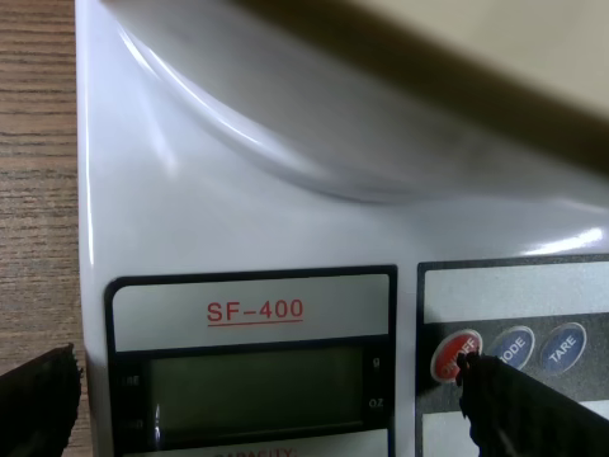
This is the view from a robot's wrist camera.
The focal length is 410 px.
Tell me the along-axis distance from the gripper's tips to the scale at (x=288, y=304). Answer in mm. Approximately 8 millimeters
